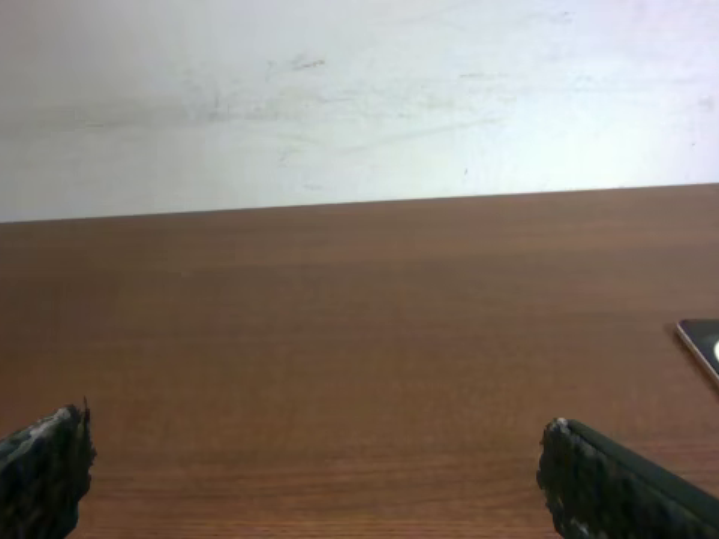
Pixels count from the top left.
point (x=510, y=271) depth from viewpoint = 47.8 cm
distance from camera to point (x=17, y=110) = 56.5 cm
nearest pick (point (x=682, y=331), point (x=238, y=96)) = point (x=682, y=331)
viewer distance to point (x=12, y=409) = 34.0 cm
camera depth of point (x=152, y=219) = 62.6 cm
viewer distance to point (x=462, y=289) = 45.3 cm
